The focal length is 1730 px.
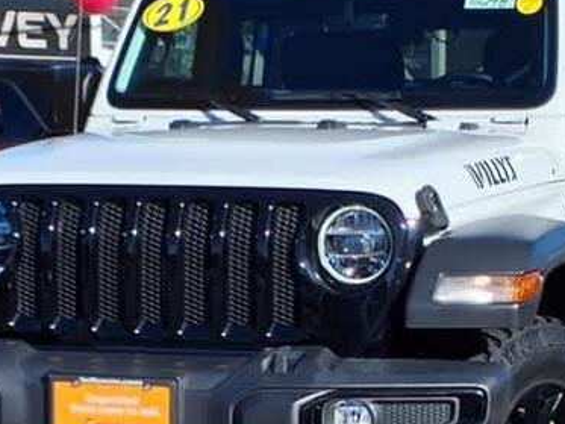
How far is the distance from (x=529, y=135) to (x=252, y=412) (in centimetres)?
190

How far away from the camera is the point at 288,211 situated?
4.59m

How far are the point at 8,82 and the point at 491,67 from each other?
7.49 metres

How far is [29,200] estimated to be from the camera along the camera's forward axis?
4.79 m

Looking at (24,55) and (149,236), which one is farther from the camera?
(24,55)

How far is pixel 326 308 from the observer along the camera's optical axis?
452cm

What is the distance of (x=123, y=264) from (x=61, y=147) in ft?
2.54

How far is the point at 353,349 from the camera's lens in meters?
4.55

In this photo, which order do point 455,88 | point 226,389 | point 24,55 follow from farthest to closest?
point 24,55 → point 455,88 → point 226,389

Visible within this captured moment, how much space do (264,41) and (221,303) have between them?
5.91 ft

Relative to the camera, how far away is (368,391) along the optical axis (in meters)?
4.25

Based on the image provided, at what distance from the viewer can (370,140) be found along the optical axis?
5.26 meters

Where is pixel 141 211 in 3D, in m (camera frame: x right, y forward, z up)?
(-0.38, 4.69, 0.00)

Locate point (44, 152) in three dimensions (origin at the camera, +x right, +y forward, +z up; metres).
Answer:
(-0.71, 5.24, 0.18)

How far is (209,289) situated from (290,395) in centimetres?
49

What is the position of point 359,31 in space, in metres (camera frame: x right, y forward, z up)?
(0.27, 6.09, 0.63)

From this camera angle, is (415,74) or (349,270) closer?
(349,270)

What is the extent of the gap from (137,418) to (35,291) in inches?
22.9

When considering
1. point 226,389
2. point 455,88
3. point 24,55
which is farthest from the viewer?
point 24,55

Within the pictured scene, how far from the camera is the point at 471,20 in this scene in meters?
6.01

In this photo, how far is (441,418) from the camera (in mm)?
4274

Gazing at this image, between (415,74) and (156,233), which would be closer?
(156,233)

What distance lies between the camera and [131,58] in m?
6.40
